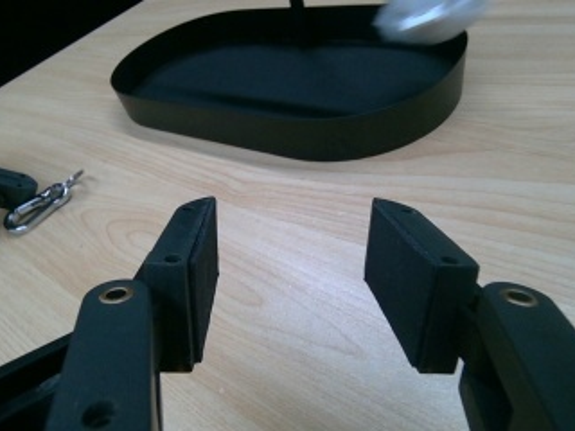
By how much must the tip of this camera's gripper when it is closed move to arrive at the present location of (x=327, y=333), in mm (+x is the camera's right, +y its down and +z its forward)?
(15, 41, 48)

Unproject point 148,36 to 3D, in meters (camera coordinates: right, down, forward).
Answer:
(-0.182, -0.234, 0.498)

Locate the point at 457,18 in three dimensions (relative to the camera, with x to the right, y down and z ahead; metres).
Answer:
(0.097, -0.113, 0.230)

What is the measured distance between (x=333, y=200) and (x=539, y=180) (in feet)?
0.321

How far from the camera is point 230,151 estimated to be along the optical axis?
26.7 centimetres

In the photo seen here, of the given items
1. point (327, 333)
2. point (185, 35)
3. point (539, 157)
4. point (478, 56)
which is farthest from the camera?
point (185, 35)

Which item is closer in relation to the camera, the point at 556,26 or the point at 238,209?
the point at 238,209

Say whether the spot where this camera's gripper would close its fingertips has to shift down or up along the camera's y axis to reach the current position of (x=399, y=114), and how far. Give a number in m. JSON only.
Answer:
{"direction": "up", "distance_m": 0.061}

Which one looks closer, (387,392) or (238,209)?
(387,392)

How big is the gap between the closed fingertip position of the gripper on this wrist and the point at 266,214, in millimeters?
105

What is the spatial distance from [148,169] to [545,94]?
25.7 centimetres

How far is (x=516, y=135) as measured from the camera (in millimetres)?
218

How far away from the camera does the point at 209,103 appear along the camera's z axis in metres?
0.320

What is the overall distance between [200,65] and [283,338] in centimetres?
30.5

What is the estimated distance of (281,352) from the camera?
0.159 meters

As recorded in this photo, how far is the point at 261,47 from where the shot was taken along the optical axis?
372 millimetres

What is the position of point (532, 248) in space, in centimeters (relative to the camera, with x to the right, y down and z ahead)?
(10.2, 1.4, 16.9)

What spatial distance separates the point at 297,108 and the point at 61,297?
7.64 inches

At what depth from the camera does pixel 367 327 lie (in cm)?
15.9

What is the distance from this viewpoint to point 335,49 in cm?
33.2

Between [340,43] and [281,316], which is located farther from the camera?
[340,43]

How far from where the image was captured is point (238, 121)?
0.248 metres

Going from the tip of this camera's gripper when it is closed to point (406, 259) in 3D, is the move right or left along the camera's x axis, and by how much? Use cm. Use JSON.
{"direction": "right", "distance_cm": 2.3}

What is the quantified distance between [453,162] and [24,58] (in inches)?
25.81

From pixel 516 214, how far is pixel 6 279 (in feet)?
0.919

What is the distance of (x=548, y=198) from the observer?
18.5 cm

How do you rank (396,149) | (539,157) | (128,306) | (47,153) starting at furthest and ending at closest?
(47,153)
(396,149)
(539,157)
(128,306)
